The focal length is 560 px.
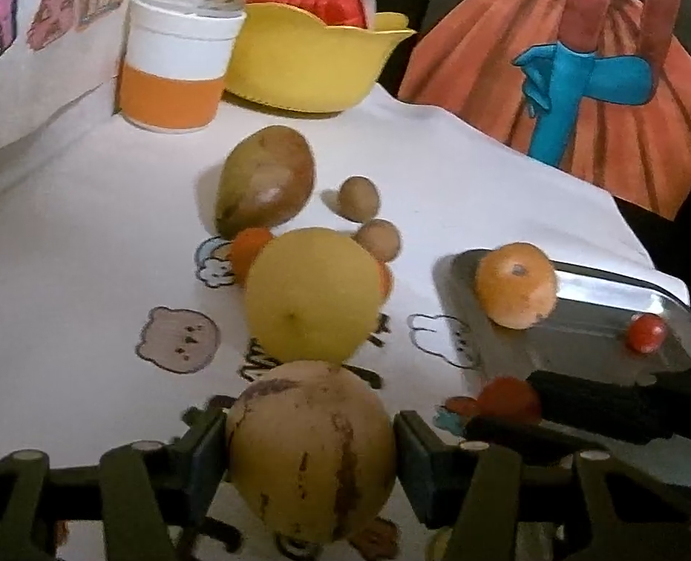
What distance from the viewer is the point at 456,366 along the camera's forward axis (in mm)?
261

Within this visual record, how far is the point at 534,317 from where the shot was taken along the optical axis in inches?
11.13

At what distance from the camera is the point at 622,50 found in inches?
30.51

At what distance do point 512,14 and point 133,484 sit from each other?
0.867 metres

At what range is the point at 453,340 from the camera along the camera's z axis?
0.914 ft

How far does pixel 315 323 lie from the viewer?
199 mm

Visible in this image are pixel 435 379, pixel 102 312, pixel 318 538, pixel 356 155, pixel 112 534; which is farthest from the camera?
pixel 356 155

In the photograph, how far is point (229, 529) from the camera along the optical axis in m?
0.158

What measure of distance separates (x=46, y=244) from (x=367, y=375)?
0.166 metres

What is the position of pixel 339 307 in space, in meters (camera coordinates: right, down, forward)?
(-0.002, 0.010, 0.203)

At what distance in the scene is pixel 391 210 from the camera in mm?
382

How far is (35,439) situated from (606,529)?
0.168 meters

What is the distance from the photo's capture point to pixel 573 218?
1.611ft

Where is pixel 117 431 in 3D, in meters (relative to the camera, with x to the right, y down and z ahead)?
(-0.078, 0.052, 0.174)

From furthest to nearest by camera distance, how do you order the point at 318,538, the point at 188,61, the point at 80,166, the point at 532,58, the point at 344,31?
the point at 532,58 > the point at 344,31 > the point at 188,61 > the point at 80,166 > the point at 318,538

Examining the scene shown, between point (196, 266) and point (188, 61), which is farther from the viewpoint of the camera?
point (188, 61)

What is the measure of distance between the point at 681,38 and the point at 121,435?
3.253 feet

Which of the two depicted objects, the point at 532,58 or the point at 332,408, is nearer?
the point at 332,408

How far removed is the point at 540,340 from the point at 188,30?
0.297 meters

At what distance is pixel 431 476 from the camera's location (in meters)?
0.111

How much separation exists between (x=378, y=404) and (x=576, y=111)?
33.86 inches

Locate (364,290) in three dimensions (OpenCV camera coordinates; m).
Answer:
(0.007, 0.004, 0.213)
